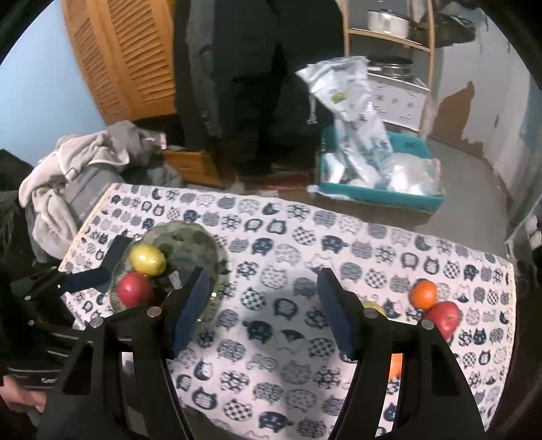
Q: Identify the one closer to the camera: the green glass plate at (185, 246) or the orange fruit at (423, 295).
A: orange fruit
